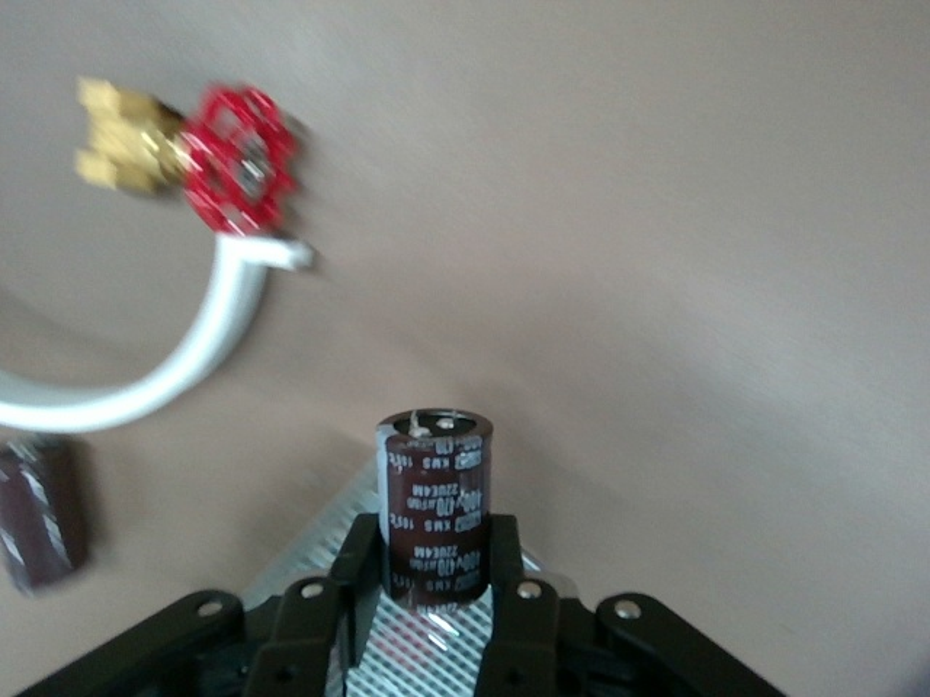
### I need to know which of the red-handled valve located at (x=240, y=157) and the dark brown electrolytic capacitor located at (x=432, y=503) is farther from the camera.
The red-handled valve

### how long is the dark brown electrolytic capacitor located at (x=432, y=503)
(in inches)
1.9 in

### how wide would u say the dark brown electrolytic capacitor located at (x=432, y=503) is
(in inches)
1.0 in

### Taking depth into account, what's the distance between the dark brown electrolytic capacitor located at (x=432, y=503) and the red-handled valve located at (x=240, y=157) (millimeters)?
138 mm

